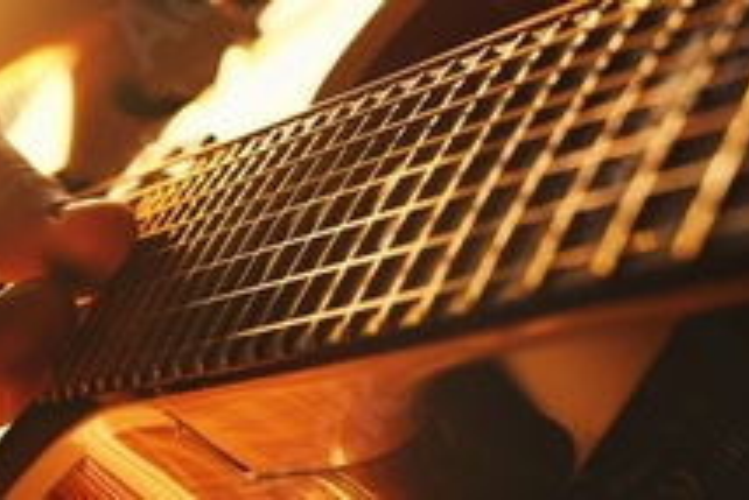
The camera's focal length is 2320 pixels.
The distance from the camera to the fret wire near (474, 204) is 42.9 cm.
The real-world distance between the point at (740, 358) and the fret wire near (474, 204) is approximately 6.0 cm.
Between the point at (743, 340) and the point at (628, 298), the distance is 9.2 cm.
The camera depth at the point at (740, 358) is 44.1 cm.
Along the optical axis, the point at (743, 340) is offset behind the point at (579, 309) by 7.7 cm.
The point at (628, 298) lies at roughly 35.6 cm from the camera.
